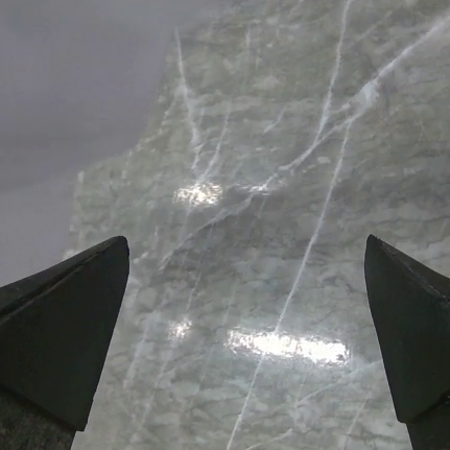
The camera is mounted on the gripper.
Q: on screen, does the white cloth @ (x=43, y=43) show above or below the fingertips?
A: above
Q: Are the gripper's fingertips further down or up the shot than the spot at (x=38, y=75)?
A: down
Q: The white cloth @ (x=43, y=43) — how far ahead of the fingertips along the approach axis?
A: 30.9 cm
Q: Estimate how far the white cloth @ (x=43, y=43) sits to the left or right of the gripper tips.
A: left 22.0 cm
